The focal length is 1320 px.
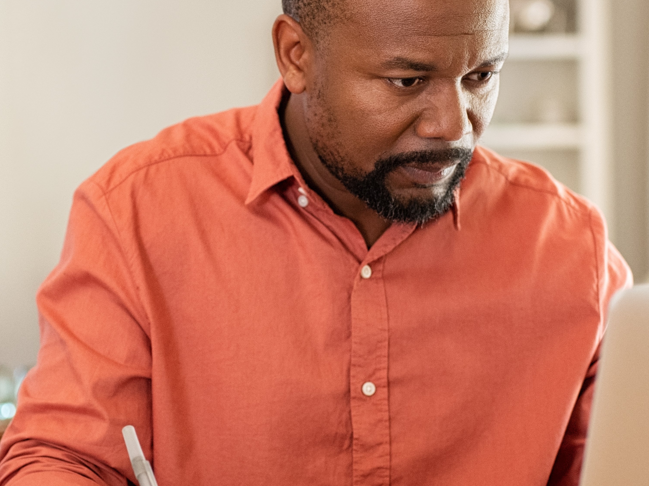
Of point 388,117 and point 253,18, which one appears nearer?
point 388,117

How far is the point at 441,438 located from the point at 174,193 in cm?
37

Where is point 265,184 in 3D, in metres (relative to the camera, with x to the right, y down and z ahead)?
(-0.06, -0.06, 1.35)

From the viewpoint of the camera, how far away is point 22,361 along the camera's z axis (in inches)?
180

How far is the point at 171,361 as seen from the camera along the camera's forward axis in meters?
1.33

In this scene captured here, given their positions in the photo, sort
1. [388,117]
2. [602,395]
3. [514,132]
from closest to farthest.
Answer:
[602,395] < [388,117] < [514,132]

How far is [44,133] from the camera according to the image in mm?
4537

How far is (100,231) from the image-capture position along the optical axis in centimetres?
134

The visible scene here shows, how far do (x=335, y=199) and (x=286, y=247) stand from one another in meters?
0.08

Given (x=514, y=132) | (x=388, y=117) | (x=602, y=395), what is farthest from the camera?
(x=514, y=132)

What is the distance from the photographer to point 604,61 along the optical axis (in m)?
4.38

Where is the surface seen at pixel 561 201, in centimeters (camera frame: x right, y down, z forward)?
(26, -5, 145)

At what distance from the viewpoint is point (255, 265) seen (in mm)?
1354

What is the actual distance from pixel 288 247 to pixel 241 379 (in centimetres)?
15

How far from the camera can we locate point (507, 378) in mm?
1359

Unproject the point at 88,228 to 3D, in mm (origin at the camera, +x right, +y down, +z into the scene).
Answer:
(-242, -15, 1342)

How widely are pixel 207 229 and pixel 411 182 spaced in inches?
9.5

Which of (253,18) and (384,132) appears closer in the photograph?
(384,132)

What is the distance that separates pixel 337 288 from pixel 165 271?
0.58ft

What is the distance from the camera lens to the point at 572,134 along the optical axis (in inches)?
174

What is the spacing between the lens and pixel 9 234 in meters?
4.53

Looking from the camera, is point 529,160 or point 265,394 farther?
point 529,160

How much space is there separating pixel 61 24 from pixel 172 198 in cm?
333
